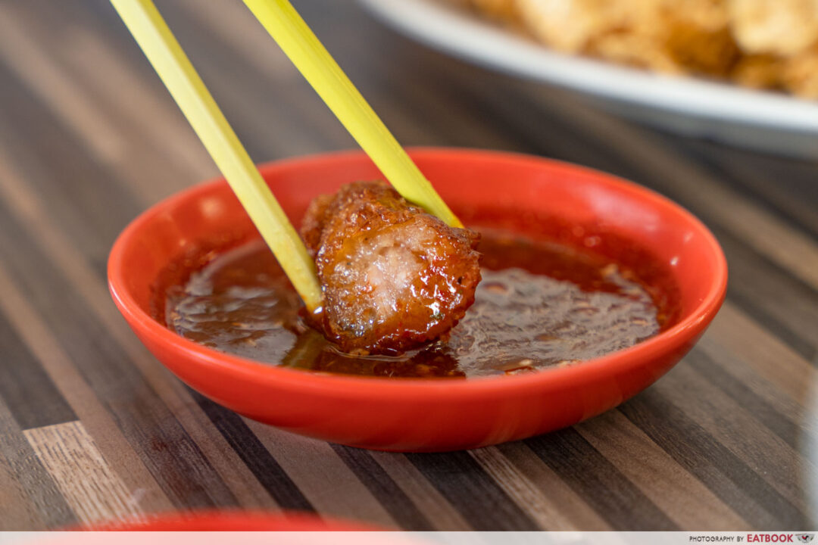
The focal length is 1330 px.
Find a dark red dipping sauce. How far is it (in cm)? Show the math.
Location: (482, 344)
Opposite edges: (160, 316), (675, 307)
Size in the image = sqrt((675 - 160)^2 + (316 - 307)^2) = 515 px
Real size ≈ 8.5 cm
Depth = focal length * real size / size in the image = 1330 * 8.5 / 515 = 22.0 cm
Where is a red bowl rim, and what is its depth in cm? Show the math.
Location: (427, 387)
Opposite edges: (118, 304), (722, 299)
Size in the image = sqrt((722 - 118)^2 + (304 - 299)^2) = 604 px
Real size ≈ 8.7 cm
Depth = focal length * real size / size in the image = 1330 * 8.7 / 604 = 19.2 cm
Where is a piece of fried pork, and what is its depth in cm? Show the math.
Location: (388, 269)
Opposite edges: (313, 201), (451, 327)
Size in the image = sqrt((451 - 313)^2 + (327 - 201)^2) = 187 px
Real size ≈ 2.9 cm
Depth = focal length * real size / size in the image = 1330 * 2.9 / 187 = 20.6 cm
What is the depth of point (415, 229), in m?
0.205
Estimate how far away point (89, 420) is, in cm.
21.5
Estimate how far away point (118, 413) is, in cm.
21.7
